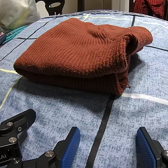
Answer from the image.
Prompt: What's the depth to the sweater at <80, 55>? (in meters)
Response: 0.153

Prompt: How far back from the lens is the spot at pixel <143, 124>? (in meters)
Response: 0.110

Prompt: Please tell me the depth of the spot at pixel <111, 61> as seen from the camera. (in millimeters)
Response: 116

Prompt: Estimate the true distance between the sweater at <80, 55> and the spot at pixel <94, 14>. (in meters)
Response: 0.331

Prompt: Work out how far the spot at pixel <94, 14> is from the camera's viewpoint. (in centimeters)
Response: 39.7

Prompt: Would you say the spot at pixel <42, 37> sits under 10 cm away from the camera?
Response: No

